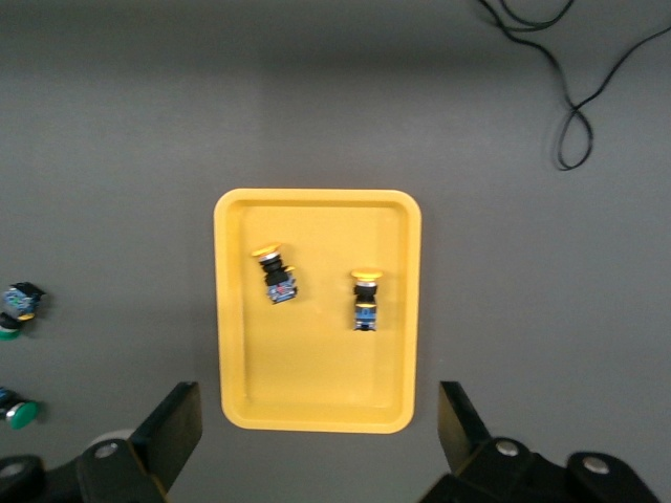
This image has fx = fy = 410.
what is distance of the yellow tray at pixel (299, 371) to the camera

58.2 cm

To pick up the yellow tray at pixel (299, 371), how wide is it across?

26.4 cm

